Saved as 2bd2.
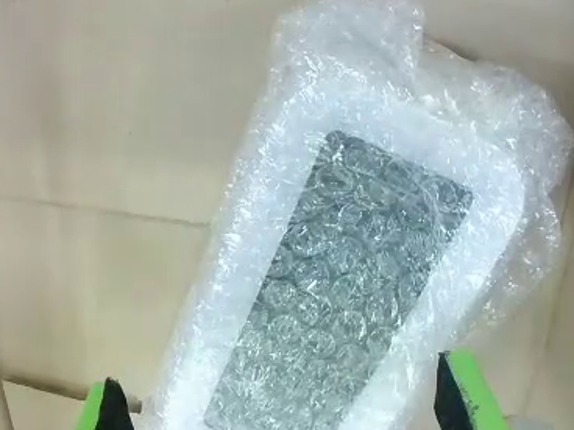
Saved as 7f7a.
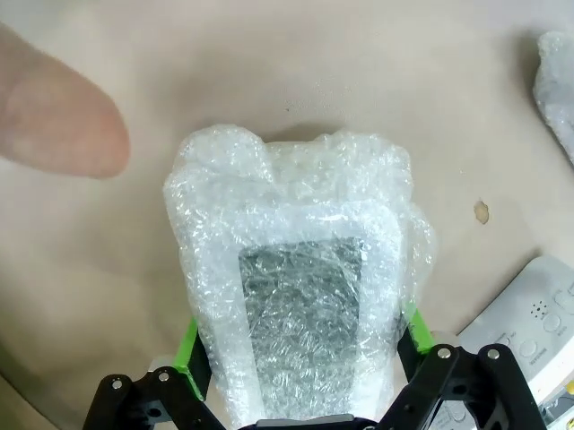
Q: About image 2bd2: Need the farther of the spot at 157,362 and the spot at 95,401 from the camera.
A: The spot at 157,362.
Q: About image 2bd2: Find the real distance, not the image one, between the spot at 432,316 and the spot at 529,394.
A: Approximately 3.9 inches.
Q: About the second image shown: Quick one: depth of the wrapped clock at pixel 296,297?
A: Close to 4.2 inches.
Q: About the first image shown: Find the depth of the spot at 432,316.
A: Around 5.8 inches.
